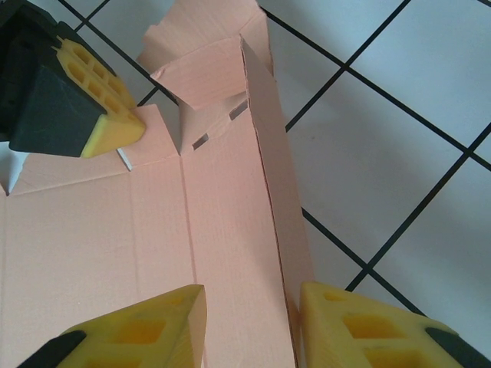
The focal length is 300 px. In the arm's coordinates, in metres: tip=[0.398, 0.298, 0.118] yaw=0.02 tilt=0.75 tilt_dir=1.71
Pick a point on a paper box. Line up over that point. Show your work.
Paper box: pixel (103, 234)
Going straight down, the gripper lands at: (269, 285)
Error right in the picture ≈ -0.116 m
Error up in the picture ≈ 0.036 m
Picture right, in the arm's axes = (cos(yaw), sin(yaw)) = (cos(0.02), sin(0.02)) = (1.000, 0.020)
Picture up, in the arm's axes = (-sin(yaw), cos(yaw)) = (-0.020, 1.000)
Move = error right × picture right + error up × picture up = -0.116 × (1.000, 0.020) + 0.036 × (-0.020, 1.000) = (-0.117, 0.034) m
Goal = tip + move = (0.398, 0.298) + (-0.117, 0.034) = (0.281, 0.332) m
Length of the move = √((-0.117)² + 0.034²) = 0.122 m
Lined up before moving (within 0.02 m)? 0.122 ≥ 0.02, so no
